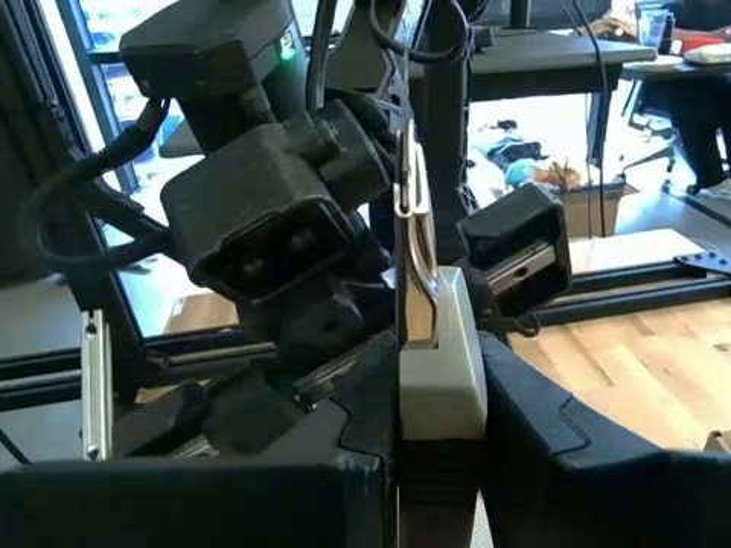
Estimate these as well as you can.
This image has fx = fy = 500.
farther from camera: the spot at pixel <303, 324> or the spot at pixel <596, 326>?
spot at pixel <596, 326>
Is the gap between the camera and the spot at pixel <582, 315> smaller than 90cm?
Yes.
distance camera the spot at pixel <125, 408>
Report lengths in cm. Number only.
51.6
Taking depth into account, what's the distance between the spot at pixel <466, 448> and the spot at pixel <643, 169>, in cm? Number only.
337.6
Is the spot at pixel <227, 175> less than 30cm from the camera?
Yes.
